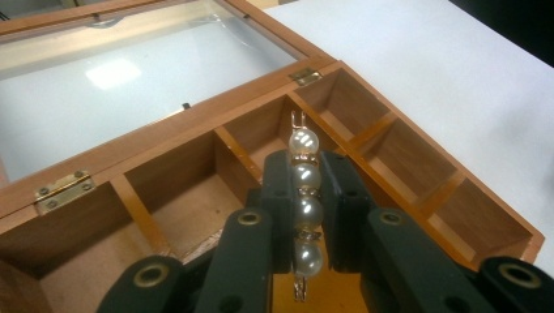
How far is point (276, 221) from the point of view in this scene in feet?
0.252

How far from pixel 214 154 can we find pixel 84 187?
0.260ft

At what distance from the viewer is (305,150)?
10.4 cm

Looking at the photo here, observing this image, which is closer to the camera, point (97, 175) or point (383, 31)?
point (97, 175)

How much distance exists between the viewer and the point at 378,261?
0.207 ft

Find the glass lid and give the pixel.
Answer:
(132, 72)

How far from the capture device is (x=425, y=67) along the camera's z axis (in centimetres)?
35.4

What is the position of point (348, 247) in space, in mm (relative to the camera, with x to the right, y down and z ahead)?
(19, 25, 77)

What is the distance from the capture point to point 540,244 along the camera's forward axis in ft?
0.601

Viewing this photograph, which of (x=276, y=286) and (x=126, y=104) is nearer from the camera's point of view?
(x=276, y=286)

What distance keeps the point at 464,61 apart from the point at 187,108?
0.381 metres

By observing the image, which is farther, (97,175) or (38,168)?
(38,168)

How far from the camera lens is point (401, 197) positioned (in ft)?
0.587

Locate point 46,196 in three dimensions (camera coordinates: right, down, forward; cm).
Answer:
(-11.3, 1.9, 13.7)

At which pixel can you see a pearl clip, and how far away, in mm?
(303, 196), 91 mm

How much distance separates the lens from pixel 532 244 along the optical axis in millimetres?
181

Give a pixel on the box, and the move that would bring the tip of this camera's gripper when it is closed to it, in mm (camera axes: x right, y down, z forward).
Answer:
(197,196), offset (-67, 21, 91)

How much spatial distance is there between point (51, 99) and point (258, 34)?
0.666 feet

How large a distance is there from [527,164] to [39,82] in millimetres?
467

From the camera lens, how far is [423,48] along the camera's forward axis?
1.237 feet
